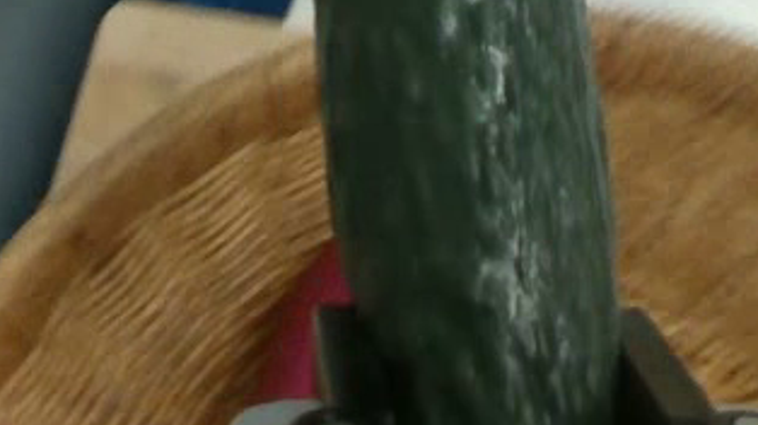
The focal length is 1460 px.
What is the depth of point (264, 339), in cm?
34.7
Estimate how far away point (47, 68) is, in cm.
67.4
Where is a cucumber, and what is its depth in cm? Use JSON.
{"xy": [471, 208], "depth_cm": 14.8}
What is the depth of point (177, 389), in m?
0.35
